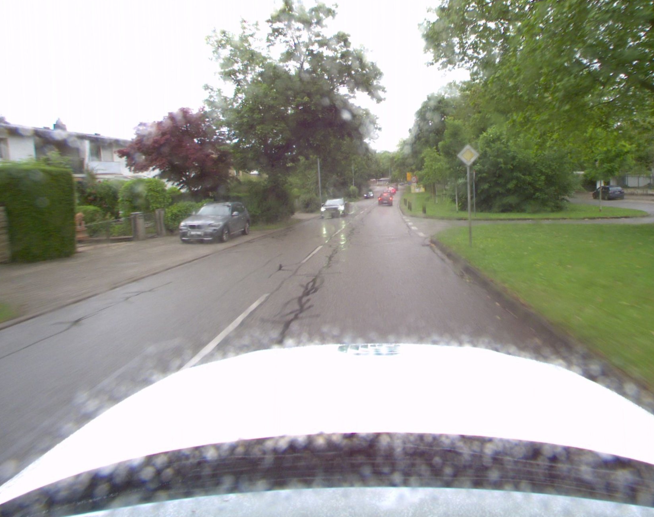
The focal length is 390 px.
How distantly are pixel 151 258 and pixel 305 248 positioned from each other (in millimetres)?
4489

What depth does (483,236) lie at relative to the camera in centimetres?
1148

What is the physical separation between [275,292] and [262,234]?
39.6 ft

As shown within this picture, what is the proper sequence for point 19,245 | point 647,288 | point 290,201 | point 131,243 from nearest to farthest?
point 647,288 < point 19,245 < point 131,243 < point 290,201

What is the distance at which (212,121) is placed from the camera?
22534 millimetres

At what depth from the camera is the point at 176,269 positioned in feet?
32.9

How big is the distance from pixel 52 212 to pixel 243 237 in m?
6.88

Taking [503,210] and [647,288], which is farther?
[503,210]

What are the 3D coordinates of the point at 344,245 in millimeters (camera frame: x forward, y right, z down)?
(12121, 577, -436)

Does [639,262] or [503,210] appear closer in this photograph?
[639,262]

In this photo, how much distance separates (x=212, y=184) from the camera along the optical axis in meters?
22.6

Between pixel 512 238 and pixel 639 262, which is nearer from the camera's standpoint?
pixel 639 262

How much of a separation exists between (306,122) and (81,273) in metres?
14.9

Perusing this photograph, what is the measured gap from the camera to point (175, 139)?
21.1m

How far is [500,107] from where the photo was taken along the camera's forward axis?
15612 mm

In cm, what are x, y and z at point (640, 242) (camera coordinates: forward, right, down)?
(846, 735, -33)

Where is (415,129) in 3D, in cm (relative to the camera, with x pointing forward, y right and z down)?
(6297, 1538, -2179)

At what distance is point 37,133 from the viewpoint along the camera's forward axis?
74.0 feet

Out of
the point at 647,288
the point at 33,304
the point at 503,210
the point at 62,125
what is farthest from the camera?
the point at 62,125

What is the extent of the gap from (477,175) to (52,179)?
25.4m

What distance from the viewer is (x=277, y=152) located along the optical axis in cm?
2629

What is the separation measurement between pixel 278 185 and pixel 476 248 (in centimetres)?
1520

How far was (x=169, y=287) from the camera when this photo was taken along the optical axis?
7.90m
